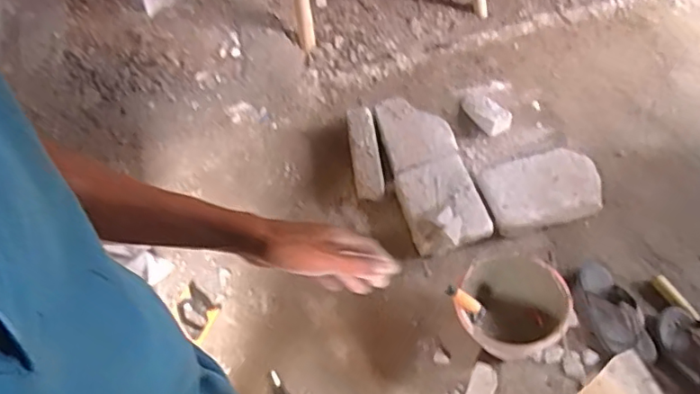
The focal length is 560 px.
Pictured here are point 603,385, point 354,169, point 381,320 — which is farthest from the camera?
point 354,169

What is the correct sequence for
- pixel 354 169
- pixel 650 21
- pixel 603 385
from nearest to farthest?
pixel 603 385
pixel 354 169
pixel 650 21

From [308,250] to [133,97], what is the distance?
5.843 ft

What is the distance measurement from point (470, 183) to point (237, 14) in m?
1.346

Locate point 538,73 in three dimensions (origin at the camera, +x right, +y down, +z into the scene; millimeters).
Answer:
(656, -431, 1948)

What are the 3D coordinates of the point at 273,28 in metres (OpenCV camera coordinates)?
(-0.310, -0.688, 2.284)

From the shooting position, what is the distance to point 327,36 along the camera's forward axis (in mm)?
2333

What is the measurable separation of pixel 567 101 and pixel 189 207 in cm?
164.6

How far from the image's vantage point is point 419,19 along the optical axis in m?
2.343

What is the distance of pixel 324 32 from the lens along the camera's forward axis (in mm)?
2338

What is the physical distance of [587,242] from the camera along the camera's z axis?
1.531m

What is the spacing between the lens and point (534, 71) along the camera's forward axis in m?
1.956

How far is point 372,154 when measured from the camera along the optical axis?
1.686 meters

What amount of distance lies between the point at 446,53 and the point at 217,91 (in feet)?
2.830

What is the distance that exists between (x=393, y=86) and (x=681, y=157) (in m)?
0.933

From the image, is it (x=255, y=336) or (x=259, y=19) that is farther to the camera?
(x=259, y=19)

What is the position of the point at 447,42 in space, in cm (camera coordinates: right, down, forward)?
(37.6, -59.5, 215.7)

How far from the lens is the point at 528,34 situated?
2.063 meters

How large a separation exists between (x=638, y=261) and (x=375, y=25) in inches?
54.72

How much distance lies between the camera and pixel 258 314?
4.974ft

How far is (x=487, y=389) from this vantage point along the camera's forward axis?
50.18 inches

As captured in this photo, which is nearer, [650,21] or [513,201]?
[513,201]

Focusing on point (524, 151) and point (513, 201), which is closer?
point (513, 201)
